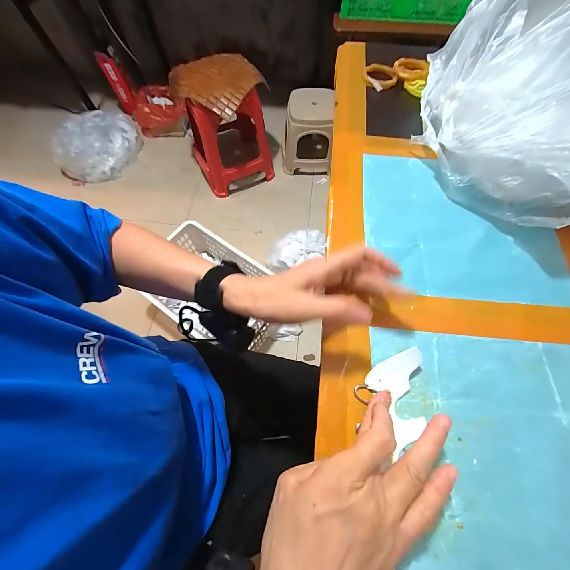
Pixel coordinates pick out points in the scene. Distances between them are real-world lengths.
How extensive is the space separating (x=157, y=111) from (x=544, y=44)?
156.3 cm

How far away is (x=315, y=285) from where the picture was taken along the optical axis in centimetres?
22.2

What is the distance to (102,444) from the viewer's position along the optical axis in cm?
19.4

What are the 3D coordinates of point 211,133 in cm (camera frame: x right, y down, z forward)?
(-30.1, -61.9, 102.8)

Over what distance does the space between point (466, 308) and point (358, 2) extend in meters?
1.289

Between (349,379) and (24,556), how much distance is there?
0.245m

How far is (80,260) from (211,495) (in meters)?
0.320

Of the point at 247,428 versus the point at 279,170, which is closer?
the point at 247,428

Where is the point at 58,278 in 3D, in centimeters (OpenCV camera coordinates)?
(-19.7, -0.6, 21.9)

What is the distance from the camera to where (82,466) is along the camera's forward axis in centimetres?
17.6

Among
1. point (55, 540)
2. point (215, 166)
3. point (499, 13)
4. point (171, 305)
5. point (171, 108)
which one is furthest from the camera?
point (171, 108)

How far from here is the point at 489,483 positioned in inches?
8.73

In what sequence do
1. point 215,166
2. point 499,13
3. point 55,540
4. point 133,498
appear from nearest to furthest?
1. point 55,540
2. point 133,498
3. point 499,13
4. point 215,166

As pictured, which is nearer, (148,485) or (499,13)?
(148,485)

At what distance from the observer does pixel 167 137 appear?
1421mm

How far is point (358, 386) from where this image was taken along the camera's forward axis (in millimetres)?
252

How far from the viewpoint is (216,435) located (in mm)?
369

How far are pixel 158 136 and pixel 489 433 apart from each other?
177.7 cm

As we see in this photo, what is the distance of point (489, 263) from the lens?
0.305 m

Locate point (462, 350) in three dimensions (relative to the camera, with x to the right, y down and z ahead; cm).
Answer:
(18.8, 7.0, 26.7)

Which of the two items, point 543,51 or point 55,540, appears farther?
point 543,51

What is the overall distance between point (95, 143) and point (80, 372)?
5.015 ft

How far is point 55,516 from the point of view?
15.6 cm
